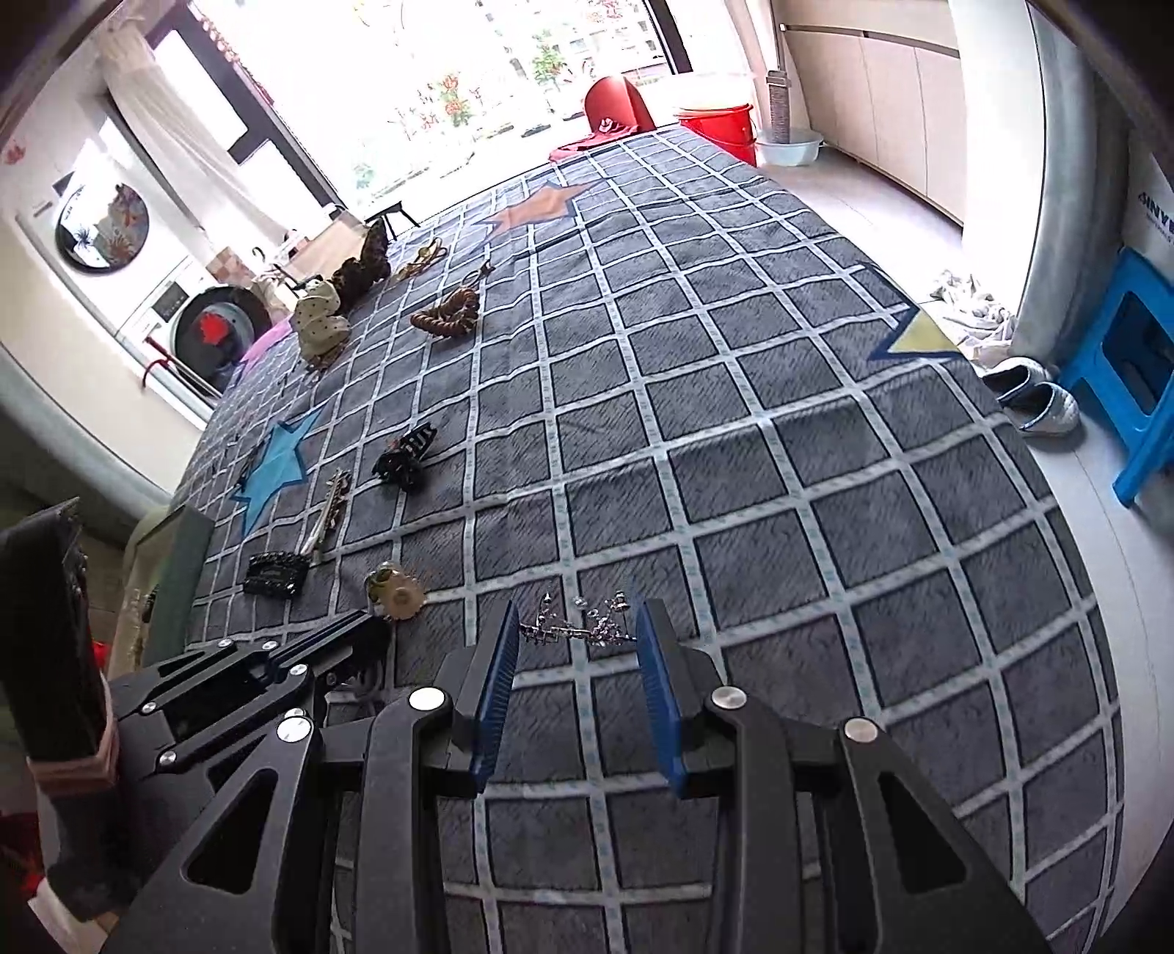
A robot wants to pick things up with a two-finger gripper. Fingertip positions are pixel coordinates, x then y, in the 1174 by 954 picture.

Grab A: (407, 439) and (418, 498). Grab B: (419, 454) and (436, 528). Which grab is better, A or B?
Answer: A

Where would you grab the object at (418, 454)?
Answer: [[384, 501], [443, 414]]

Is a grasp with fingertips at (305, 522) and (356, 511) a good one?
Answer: Yes

